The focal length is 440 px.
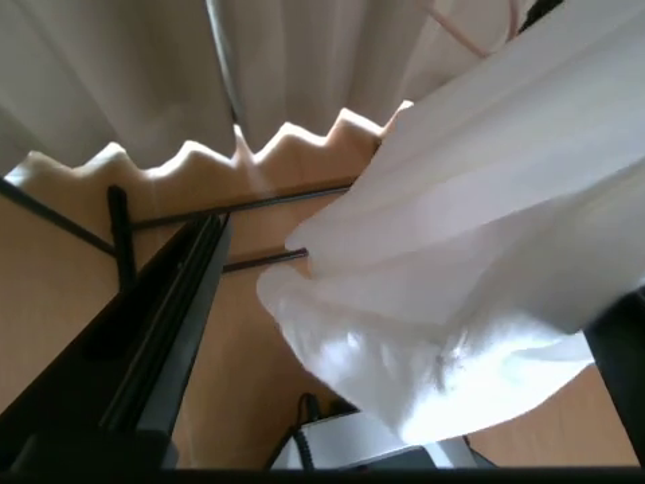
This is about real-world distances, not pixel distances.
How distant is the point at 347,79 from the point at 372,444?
853 millimetres

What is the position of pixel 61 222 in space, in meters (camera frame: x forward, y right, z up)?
(0.863, -0.491, 0.037)

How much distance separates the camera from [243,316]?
118.3cm

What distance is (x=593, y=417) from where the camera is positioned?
1.18m

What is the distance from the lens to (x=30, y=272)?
1.18m

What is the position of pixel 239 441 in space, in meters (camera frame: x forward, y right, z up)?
(1.099, -0.203, -0.493)

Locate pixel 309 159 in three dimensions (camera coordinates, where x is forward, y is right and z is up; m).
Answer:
(1.314, -0.036, 0.247)

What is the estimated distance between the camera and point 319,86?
3.397 feet

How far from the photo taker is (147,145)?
114.7 centimetres

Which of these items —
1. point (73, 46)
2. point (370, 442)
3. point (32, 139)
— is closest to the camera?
point (73, 46)

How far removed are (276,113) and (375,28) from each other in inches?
14.04

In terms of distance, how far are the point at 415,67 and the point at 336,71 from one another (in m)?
0.19

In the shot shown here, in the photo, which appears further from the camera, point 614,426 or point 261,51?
point 614,426

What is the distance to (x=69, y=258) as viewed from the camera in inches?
47.12

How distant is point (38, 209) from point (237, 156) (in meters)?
0.60

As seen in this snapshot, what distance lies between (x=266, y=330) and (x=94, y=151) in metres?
0.66

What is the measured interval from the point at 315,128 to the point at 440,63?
0.38 metres

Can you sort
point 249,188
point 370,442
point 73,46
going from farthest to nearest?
point 249,188 → point 370,442 → point 73,46

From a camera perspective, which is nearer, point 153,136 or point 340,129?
point 153,136

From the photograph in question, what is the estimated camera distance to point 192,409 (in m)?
1.11

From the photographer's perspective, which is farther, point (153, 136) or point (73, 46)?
point (153, 136)

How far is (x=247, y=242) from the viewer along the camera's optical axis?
1234mm

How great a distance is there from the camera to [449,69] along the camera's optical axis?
1.12 m
